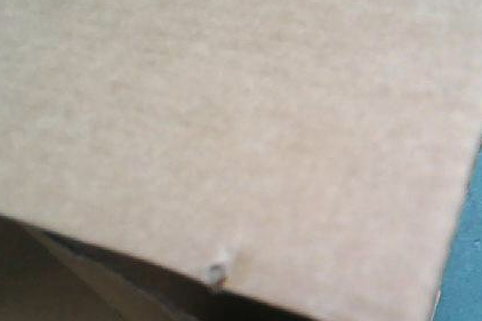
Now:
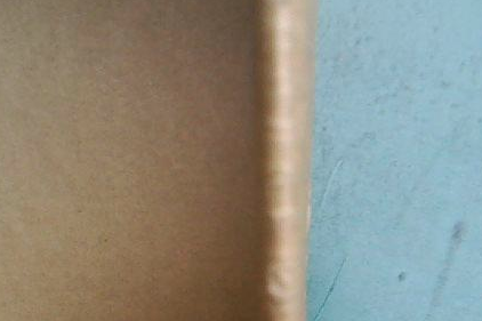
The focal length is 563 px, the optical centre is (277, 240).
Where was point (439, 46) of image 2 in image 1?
out of view
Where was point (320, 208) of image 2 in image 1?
out of view
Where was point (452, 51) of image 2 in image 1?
out of view
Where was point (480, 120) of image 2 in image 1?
out of view
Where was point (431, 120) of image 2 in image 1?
out of view
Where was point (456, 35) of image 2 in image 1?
out of view
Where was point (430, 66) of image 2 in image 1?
out of view
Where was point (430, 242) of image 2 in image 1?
out of view
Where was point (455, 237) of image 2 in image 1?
out of view
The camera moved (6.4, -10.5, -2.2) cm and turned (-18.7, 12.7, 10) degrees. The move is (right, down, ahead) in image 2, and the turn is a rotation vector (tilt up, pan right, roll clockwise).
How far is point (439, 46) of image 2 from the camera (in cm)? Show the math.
Same point in image 1: out of view, so can't triangulate
Depth by eye ~ 29.5 cm
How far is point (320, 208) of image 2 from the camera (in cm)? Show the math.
Same point in image 1: out of view, so can't triangulate
Depth by eye ~ 29.6 cm
